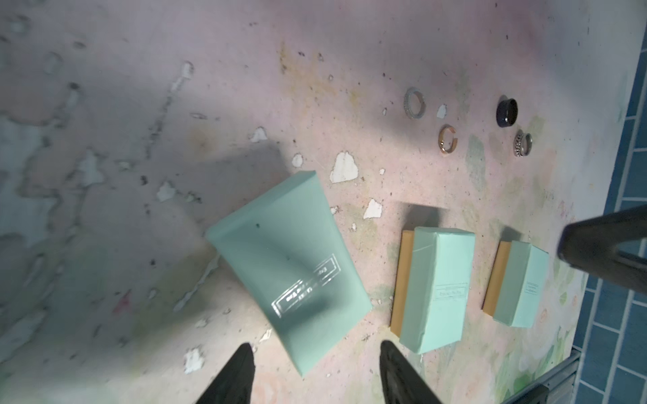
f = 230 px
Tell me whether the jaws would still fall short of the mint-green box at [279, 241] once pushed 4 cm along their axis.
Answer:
Nope.
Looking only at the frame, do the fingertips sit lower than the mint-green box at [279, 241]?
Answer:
Yep.
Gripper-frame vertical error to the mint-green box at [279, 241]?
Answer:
3.7 cm up.
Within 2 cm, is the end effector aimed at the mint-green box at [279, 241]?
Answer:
Nope.
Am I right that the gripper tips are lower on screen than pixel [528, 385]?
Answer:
Nope.
